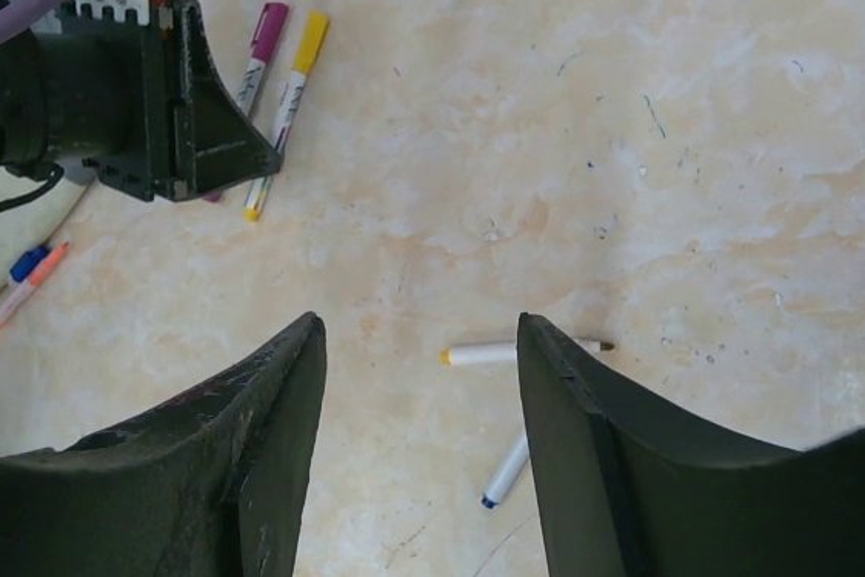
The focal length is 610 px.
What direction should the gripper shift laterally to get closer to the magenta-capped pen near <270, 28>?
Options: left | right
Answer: left
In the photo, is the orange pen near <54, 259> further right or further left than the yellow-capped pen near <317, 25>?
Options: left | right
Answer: left
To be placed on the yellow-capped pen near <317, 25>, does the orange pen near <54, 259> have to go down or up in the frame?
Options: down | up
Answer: up
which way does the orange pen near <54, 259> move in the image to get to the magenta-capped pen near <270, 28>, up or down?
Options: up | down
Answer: up
